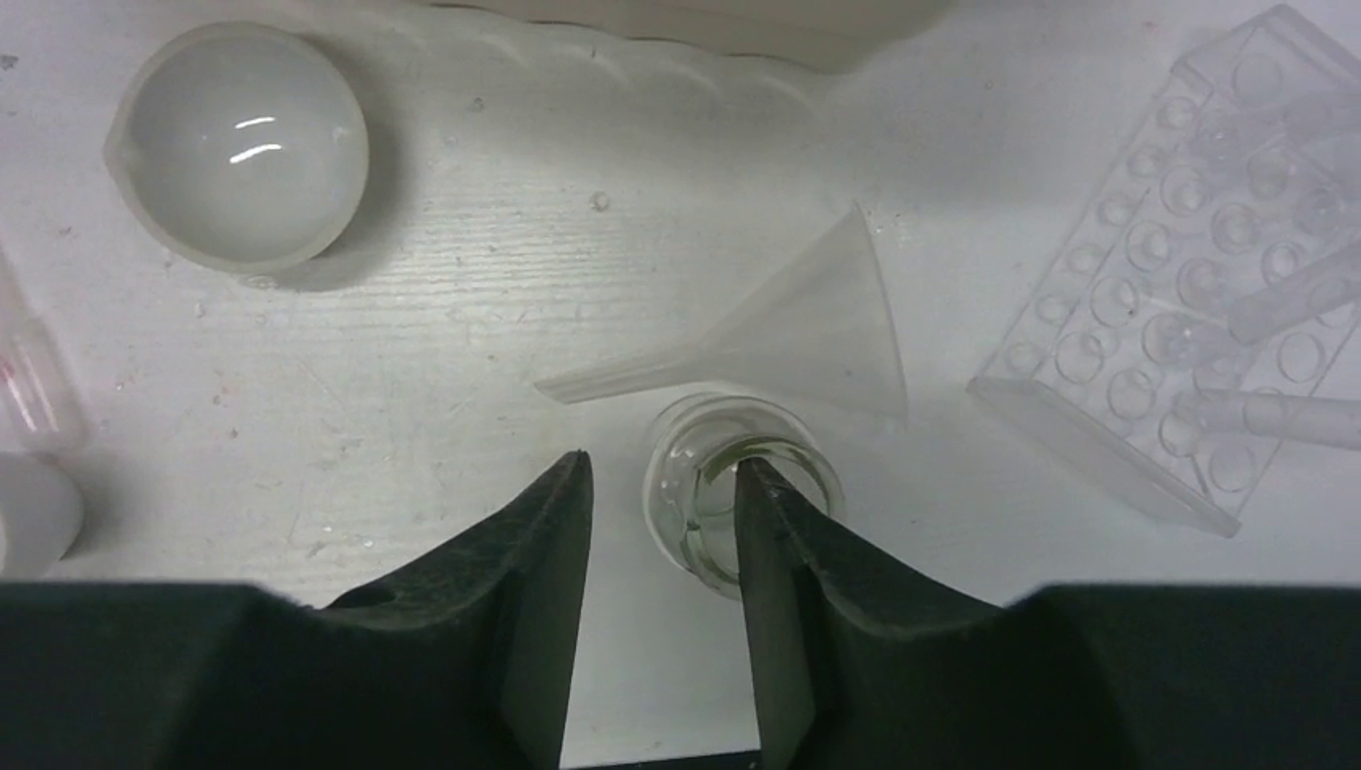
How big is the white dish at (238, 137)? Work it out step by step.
Real size ≈ 6.4 cm
Edges: (183, 255), (301, 42)
Size in pixels = sqrt((301 - 183)^2 + (255 - 42)^2) = 244 px
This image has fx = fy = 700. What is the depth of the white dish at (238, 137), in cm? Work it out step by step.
Depth = focal length * real size / size in pixels = 700 * 6.4 / 244 = 18.4 cm
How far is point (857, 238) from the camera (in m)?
0.219
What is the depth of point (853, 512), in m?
0.221
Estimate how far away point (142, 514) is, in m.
0.203
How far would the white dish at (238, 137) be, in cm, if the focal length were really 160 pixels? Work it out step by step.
Depth = focal length * real size / size in pixels = 160 * 6.4 / 244 = 4.2 cm
